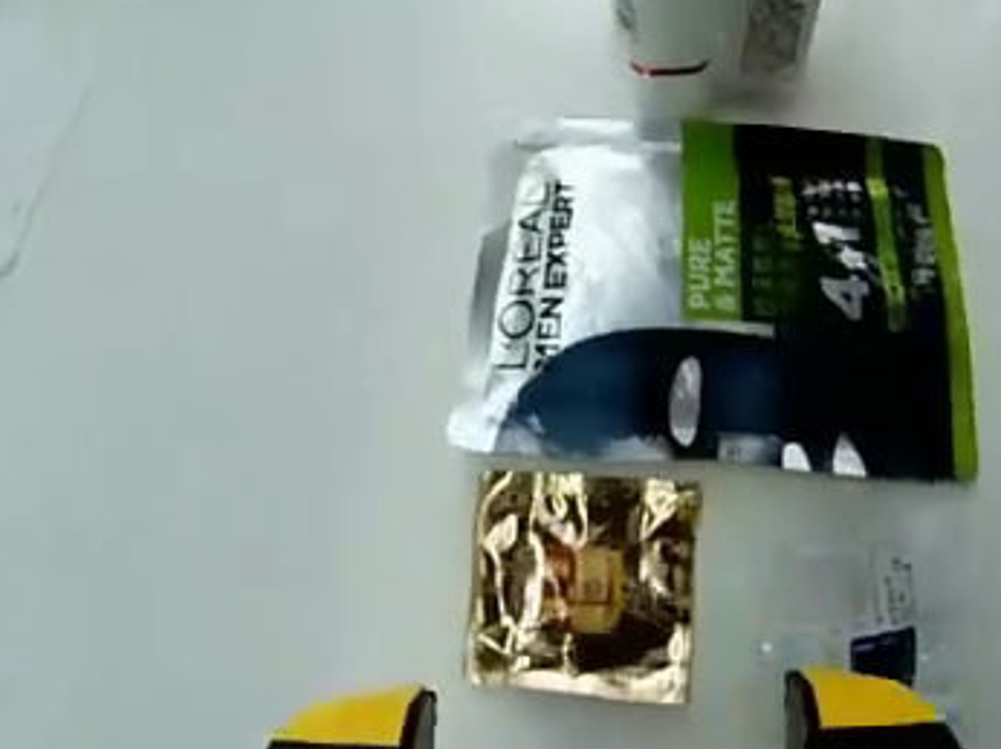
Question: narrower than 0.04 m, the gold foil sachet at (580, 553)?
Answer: nope

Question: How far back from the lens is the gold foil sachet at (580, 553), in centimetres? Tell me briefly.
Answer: The camera is separated from the gold foil sachet at (580, 553) by 16.7 cm.

